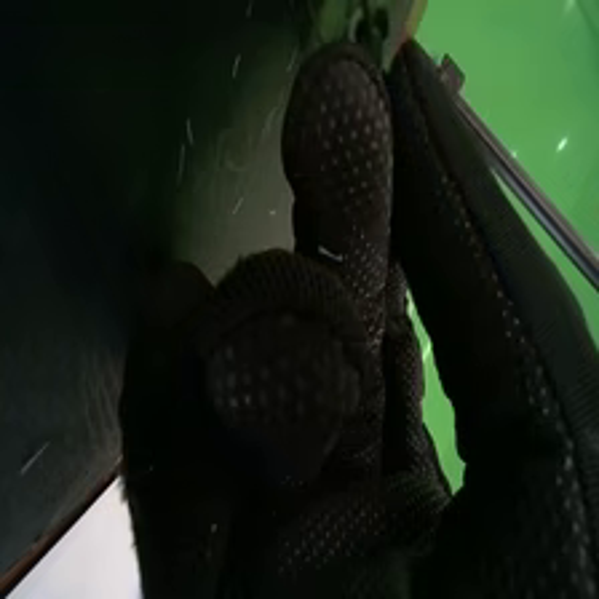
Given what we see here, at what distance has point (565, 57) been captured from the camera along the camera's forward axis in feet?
3.22

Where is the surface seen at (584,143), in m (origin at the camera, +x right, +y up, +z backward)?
(0.932, 0.287, -0.992)

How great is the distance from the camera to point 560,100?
0.99 meters

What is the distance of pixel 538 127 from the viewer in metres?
1.00

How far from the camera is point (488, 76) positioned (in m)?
1.02

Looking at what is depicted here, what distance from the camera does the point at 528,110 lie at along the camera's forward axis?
1.01 m

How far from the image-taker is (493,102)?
3.367 ft

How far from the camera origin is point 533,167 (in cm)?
101.2

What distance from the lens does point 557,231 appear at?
1.239 ft

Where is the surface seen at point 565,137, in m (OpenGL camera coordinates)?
(0.875, 0.299, -0.997)

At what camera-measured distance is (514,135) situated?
40.11 inches

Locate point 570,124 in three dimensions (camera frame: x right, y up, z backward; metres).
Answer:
(0.890, 0.323, -0.994)
